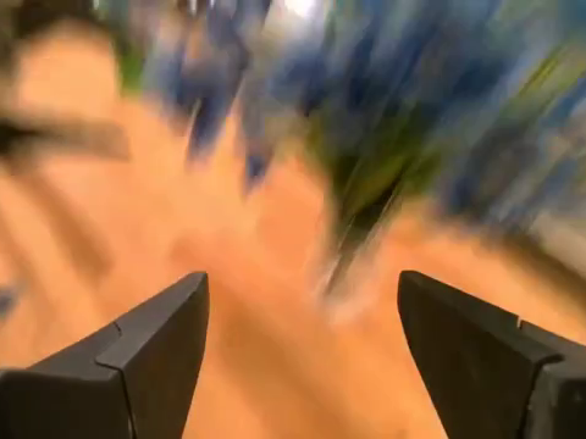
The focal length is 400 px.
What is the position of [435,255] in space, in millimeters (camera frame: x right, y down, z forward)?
(152, 39, 434)

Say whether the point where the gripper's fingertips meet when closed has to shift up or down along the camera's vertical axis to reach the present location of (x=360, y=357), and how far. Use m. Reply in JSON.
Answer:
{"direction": "down", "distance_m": 0.111}

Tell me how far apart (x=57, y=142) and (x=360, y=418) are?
0.32 metres

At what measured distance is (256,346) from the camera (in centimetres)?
38.0

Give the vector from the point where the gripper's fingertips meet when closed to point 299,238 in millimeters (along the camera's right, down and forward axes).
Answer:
(2, 2, 335)

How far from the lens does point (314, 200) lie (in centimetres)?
47.2

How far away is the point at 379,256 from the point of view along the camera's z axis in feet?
1.42

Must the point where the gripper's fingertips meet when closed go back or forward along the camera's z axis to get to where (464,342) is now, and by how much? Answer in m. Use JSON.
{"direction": "back", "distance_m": 0.032}

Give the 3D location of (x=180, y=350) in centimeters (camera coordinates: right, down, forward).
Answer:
(-2.3, 2.7, 8.0)

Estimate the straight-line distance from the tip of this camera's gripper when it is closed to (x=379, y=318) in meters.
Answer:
0.31

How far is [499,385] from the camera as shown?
0.225 ft

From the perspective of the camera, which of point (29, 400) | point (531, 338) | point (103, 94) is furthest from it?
point (103, 94)

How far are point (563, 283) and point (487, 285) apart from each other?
7.7 centimetres

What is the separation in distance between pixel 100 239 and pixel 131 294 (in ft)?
0.27

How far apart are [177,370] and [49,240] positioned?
17.41 inches

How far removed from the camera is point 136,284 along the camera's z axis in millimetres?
413

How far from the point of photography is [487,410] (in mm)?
72

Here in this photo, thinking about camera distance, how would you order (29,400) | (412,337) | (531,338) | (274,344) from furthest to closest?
(274,344)
(412,337)
(531,338)
(29,400)

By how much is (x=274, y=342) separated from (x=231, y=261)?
0.10 metres

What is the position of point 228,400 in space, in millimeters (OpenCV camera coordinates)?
(-58, 163, 353)

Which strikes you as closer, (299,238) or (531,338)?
(531,338)

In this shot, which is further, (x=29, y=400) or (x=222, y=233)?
(x=222, y=233)

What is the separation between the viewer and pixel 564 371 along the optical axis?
0.06 meters

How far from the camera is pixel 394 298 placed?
16.03 inches

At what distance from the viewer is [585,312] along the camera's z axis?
39.9 cm

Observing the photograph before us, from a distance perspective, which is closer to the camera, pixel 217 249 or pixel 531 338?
pixel 531 338

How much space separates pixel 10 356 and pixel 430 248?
0.44m
